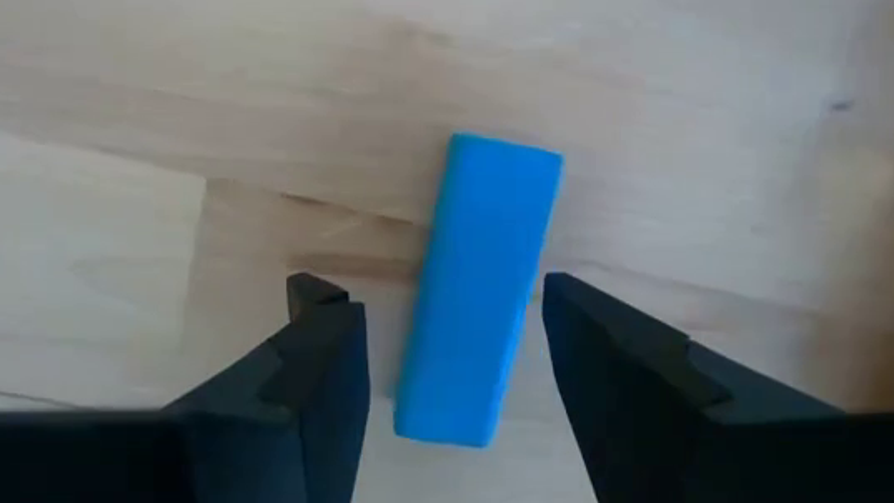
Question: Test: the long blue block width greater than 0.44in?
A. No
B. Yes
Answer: B

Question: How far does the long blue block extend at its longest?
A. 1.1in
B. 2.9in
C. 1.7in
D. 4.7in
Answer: B

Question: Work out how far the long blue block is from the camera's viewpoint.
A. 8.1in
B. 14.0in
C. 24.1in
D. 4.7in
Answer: D

